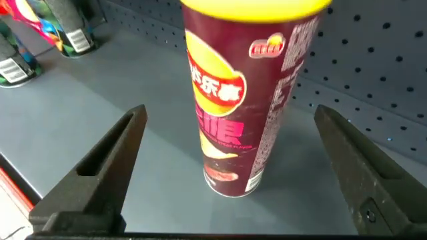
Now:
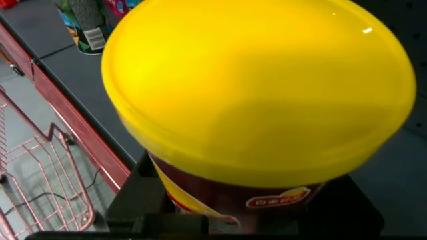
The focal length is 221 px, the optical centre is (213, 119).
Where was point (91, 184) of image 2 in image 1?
hidden
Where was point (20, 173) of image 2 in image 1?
out of view
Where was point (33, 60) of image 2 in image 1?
out of view
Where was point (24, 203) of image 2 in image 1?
out of view
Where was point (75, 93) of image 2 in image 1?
out of view
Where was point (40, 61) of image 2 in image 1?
out of view
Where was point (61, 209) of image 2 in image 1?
out of view
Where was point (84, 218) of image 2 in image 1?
out of view
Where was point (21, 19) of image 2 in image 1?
out of view
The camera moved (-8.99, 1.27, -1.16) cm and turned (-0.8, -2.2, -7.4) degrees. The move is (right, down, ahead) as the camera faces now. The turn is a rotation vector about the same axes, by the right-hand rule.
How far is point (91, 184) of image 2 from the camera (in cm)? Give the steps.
In image 1: hidden, so can't triangulate
Depth ≈ 110.4 cm
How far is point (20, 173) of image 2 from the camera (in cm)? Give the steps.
In image 1: out of view, so can't triangulate
Depth ≈ 112.0 cm
